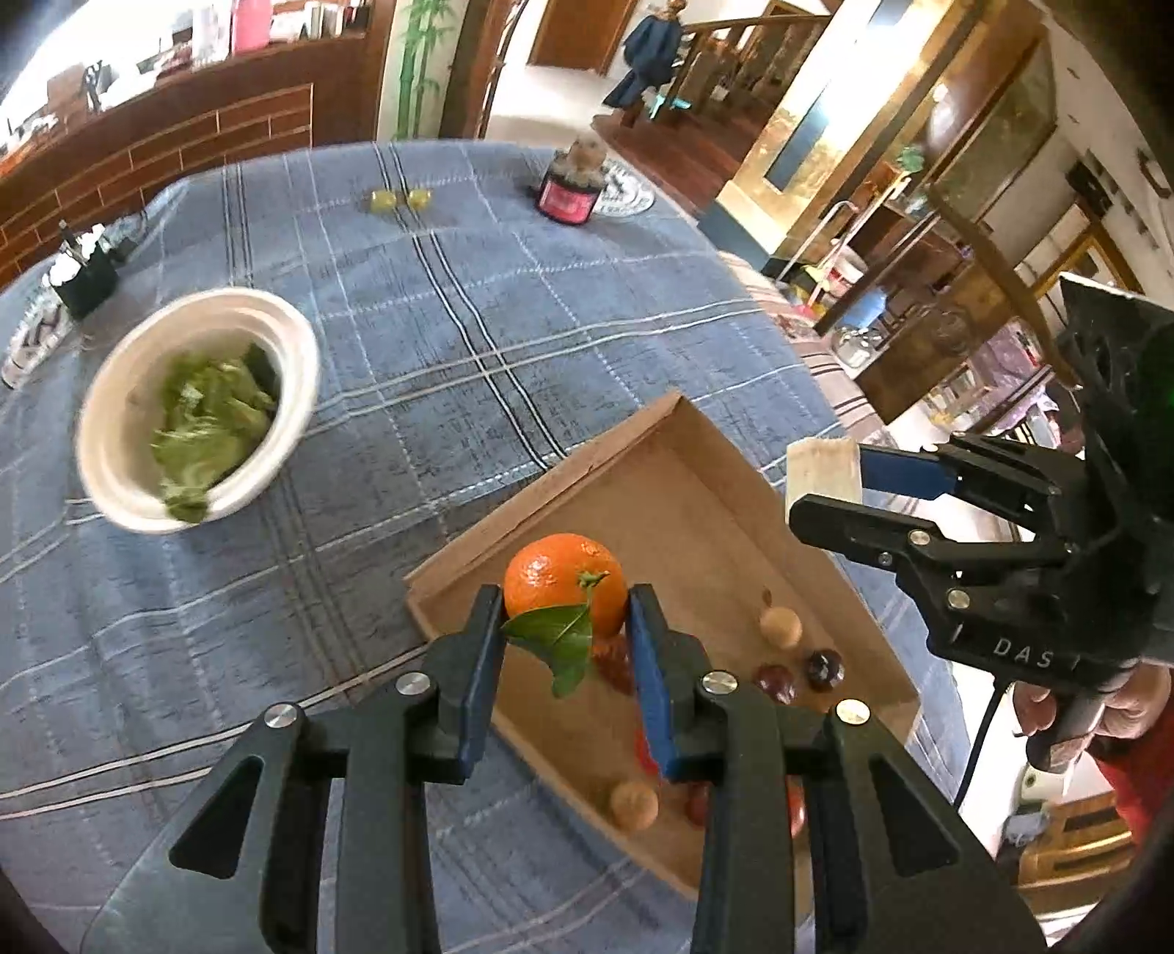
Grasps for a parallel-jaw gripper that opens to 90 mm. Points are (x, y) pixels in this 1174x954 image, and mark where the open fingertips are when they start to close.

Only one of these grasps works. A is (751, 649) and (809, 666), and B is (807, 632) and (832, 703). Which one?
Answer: B

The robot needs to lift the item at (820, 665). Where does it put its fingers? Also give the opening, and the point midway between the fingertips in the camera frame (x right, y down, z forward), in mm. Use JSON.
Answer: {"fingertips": [[810, 708], [819, 638]], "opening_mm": 50, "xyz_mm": [169, 129, 251]}

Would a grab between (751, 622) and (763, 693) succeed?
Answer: No

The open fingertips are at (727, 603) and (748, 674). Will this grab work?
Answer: No

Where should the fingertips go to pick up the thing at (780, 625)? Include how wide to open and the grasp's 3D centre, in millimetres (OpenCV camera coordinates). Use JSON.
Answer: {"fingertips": [[762, 596], [776, 666]], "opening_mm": 47, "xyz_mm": [130, 95, 255]}

